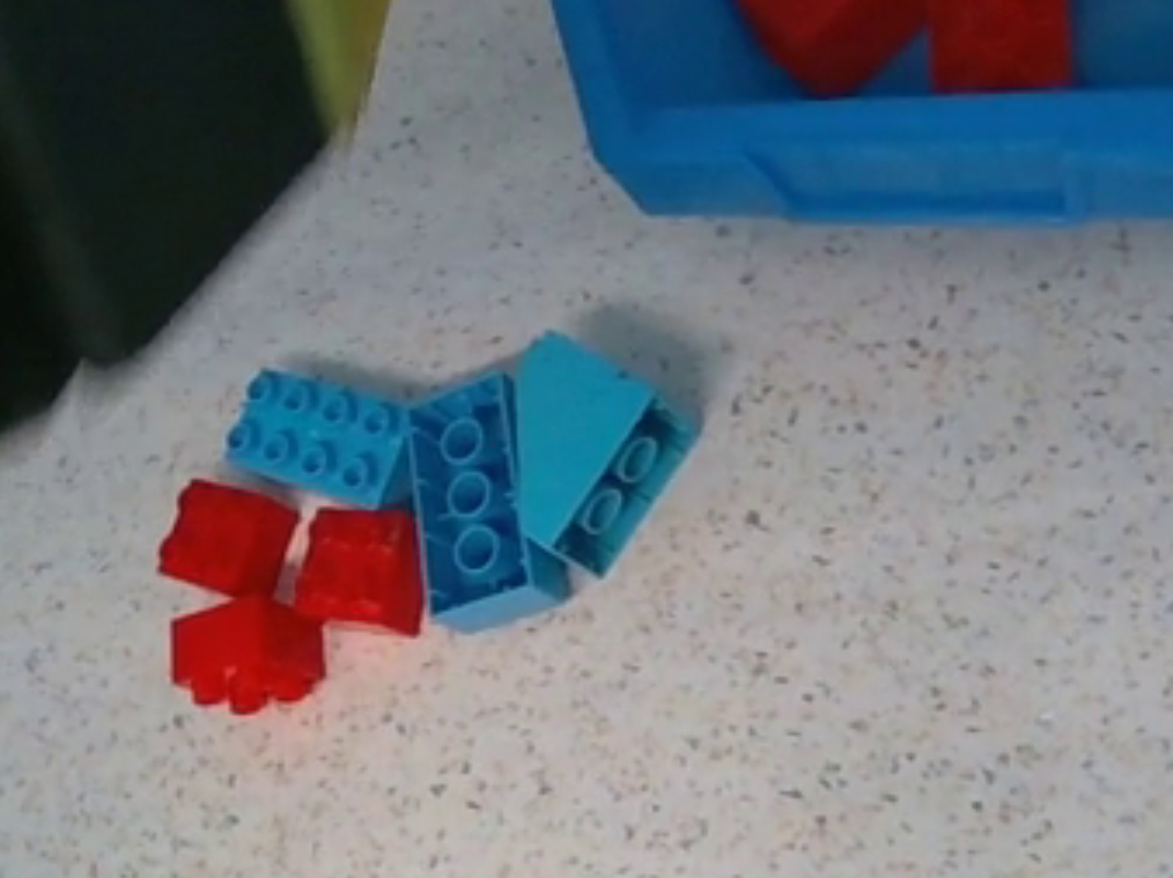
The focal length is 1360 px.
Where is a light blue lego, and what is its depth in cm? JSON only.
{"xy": [602, 439], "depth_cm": 33.8}
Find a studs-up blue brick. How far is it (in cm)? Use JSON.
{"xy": [491, 577], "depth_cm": 35.7}
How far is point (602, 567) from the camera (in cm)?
35.6
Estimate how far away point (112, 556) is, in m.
0.454
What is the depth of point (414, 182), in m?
0.443
